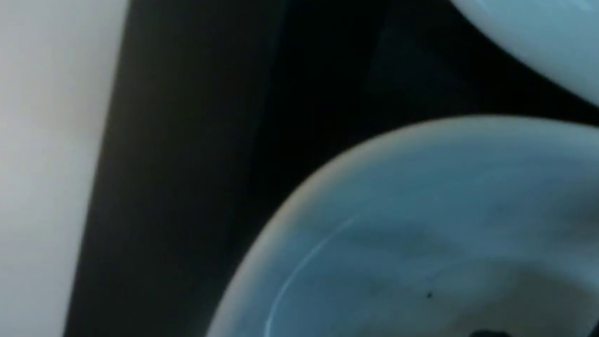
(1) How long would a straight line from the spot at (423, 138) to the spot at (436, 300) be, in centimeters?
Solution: ~4.4 cm
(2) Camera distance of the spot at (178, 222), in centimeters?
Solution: ~12.3 cm
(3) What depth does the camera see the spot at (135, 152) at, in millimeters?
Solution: ~129 mm
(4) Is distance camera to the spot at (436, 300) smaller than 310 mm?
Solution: yes
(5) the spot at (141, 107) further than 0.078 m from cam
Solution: yes
